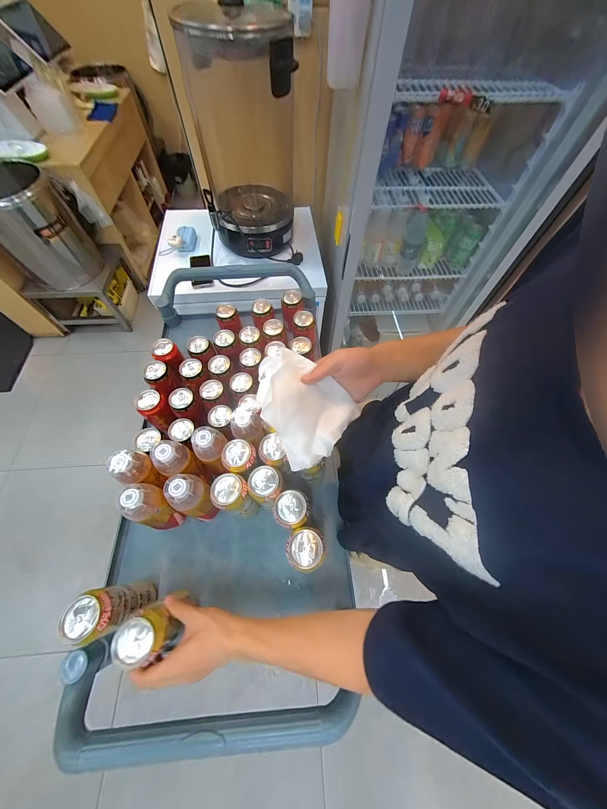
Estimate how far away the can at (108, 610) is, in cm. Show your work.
Edge pixels: (59, 634), (156, 584)
Real size ~ 18.3 cm
Size in pixels = sqrt((156 - 59)**2 + (634 - 584)**2) = 109 px
Focal length ~ 260 px
Depth = focal length * real size / size in pixels = 260 * 18.3 / 109 = 43.7 cm
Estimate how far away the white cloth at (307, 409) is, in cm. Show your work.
Edge pixels: (271, 353), (329, 456)
Real size ~ 16.5 cm
Size in pixels = sqrt((329 - 271)**2 + (456 - 353)**2) = 118 px
Depth = focal length * real size / size in pixels = 260 * 16.5 / 118 = 36.4 cm
